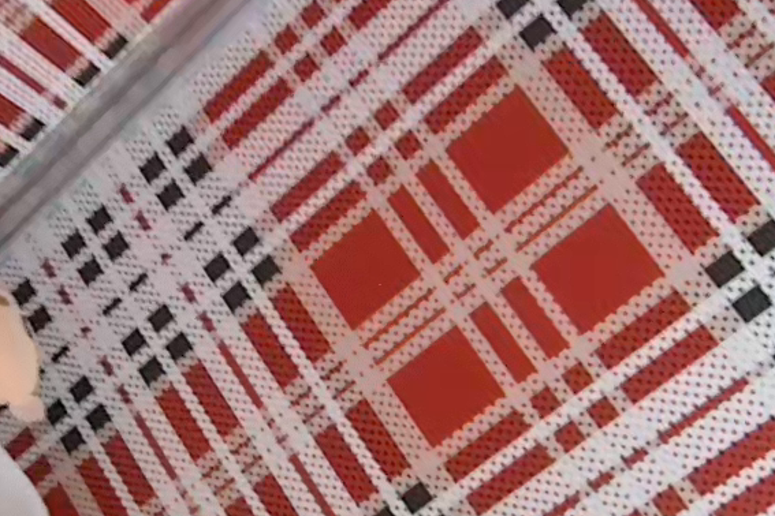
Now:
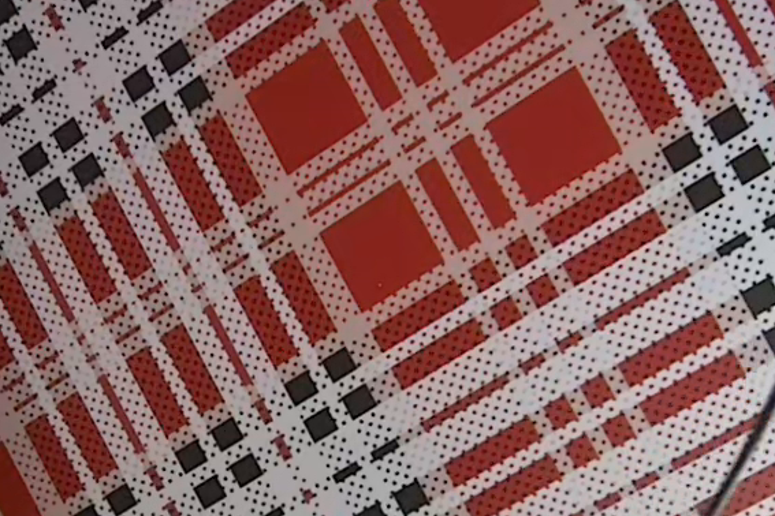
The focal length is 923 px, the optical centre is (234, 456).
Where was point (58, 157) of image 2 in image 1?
[153, 338]
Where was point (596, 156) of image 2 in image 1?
[640, 281]
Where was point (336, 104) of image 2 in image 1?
[391, 263]
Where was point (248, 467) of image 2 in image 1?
out of view
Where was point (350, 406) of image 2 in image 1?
out of view
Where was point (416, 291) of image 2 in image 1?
[481, 423]
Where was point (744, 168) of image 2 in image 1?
out of view
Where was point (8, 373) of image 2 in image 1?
out of view
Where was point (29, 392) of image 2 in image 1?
out of view
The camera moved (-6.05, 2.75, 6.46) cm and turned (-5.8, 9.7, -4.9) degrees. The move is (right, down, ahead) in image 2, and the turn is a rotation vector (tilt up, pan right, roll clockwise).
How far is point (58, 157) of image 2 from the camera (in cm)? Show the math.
In image 1: (153, 338)
Lens distortion: small, but non-square pixels can throw off triangulation
Depth ~ 73.8 cm
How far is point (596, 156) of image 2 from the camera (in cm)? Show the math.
In image 1: (640, 281)
Lens distortion: small, but non-square pixels can throw off triangulation
Depth ~ 66.0 cm
